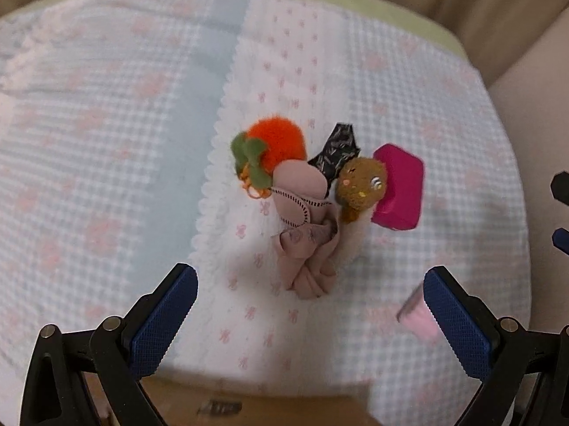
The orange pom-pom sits 270 mm from the camera.
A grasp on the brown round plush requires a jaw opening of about 55 mm.
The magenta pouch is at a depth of 294 mm.
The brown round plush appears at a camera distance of 278 mm.
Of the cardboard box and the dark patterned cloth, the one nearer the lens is the cardboard box.
